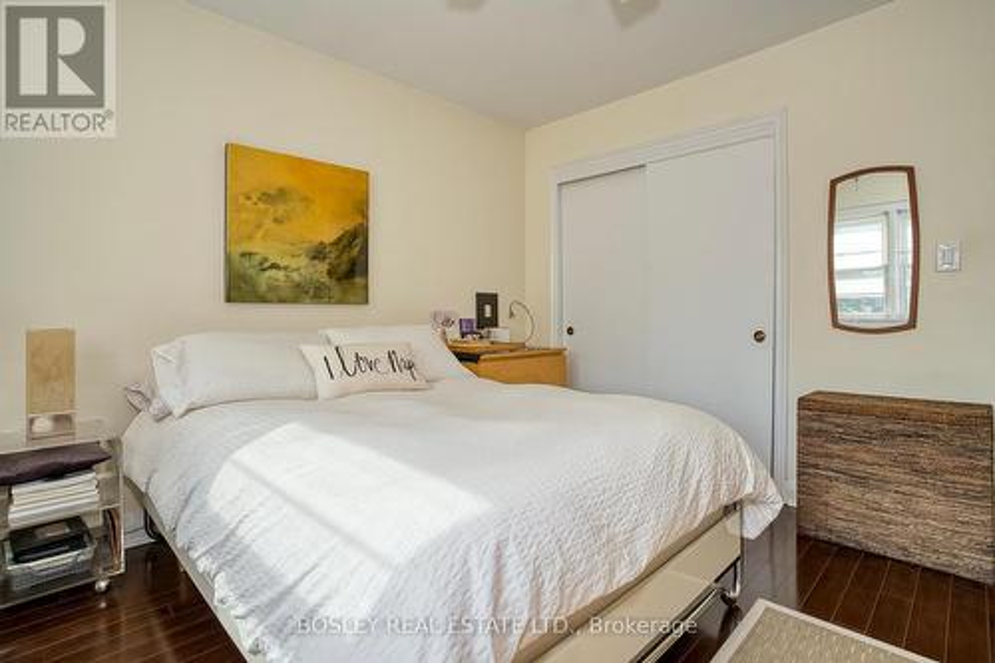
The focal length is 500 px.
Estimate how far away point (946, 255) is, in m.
2.24
